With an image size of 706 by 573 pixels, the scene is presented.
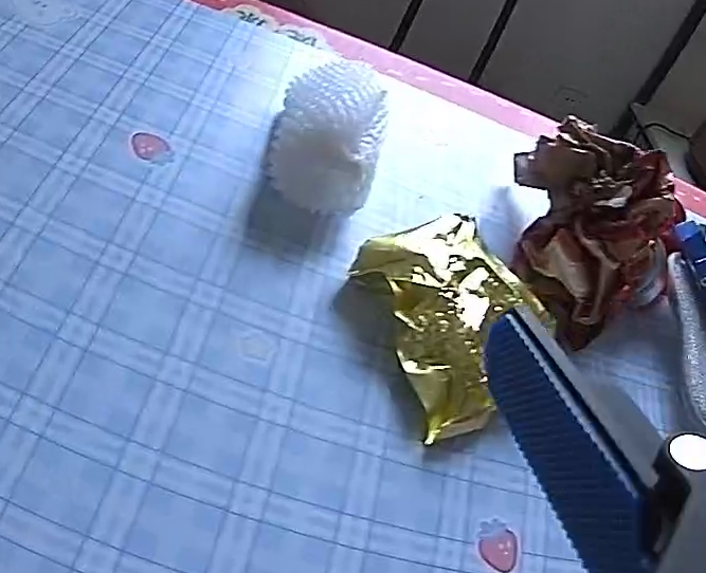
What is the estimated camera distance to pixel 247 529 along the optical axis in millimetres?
270

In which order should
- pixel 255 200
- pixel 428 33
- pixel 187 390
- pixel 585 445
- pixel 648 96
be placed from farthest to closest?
pixel 648 96, pixel 428 33, pixel 255 200, pixel 187 390, pixel 585 445

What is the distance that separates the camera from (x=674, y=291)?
0.45 m

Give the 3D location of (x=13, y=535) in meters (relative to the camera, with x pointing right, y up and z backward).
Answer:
(-0.128, -0.108, -0.225)

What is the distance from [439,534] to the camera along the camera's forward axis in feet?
0.99

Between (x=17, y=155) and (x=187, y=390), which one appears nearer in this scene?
(x=187, y=390)

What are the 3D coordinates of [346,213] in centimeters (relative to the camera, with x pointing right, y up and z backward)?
(-0.4, 4.4, -39.0)

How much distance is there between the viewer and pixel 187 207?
0.36 metres

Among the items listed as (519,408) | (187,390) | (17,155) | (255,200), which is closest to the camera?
(519,408)

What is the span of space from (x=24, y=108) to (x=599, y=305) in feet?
1.23

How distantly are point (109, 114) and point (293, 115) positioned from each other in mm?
118

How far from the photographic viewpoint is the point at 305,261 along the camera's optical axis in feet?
1.22

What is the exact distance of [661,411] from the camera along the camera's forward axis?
1.347 feet

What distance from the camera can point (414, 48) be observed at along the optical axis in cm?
134.5

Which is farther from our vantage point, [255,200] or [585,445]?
[255,200]

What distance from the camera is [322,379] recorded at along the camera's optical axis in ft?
1.08

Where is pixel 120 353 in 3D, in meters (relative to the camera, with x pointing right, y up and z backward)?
(-0.107, -0.034, -0.293)

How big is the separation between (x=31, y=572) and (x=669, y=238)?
47.1cm

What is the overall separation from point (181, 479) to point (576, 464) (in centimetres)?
21.8

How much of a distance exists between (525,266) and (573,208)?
0.05 metres

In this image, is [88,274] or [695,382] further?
[695,382]

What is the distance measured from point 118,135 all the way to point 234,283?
12.3cm

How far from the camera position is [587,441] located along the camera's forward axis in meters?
0.09
